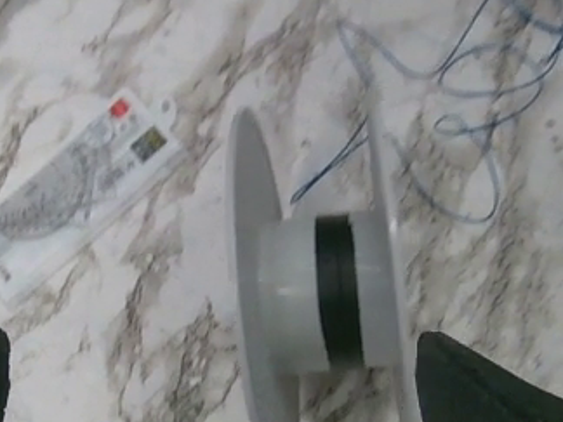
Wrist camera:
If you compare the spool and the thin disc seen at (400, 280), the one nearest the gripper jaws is the thin disc.
